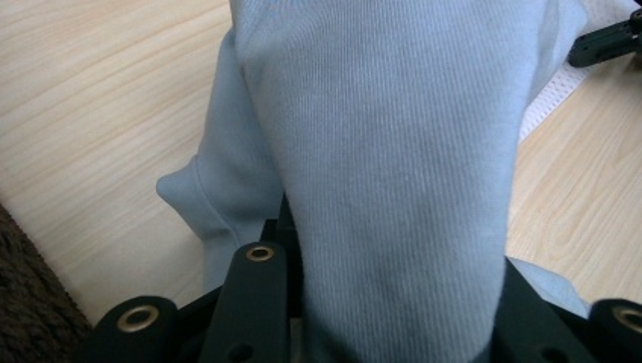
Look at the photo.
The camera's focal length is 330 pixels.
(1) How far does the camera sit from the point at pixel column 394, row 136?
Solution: Estimated at 6.7 cm.
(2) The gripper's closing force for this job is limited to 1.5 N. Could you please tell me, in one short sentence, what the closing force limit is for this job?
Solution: The closing force limit is 1.5 N.
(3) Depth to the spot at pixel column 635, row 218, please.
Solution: That's 24.8 cm.
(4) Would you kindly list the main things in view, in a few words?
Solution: Blue-grey fabric, black gripper parts, light wood-grain surface, dark brown textured material.
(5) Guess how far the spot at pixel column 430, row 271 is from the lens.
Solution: It's 6.1 cm away.
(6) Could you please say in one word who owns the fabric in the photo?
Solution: Unknown
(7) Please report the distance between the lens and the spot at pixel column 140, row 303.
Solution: The spot at pixel column 140, row 303 sits about 6.4 cm away.
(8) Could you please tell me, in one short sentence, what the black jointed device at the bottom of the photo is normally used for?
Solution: It is normally used for gripping and holding objects.
